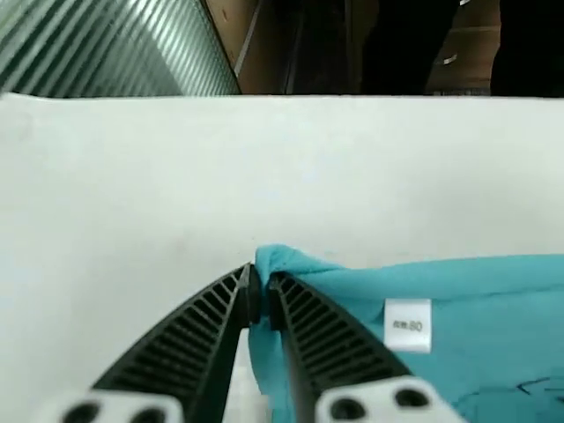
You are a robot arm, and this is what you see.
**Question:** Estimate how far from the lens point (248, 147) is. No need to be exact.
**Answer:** about 0.35m

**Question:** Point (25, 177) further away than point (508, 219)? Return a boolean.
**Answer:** true

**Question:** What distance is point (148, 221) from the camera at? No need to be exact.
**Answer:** about 0.33m

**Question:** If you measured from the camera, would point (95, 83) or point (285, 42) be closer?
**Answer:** point (95, 83)

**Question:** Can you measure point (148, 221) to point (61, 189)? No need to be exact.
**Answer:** about 0.10m

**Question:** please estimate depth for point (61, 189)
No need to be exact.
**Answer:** about 0.36m

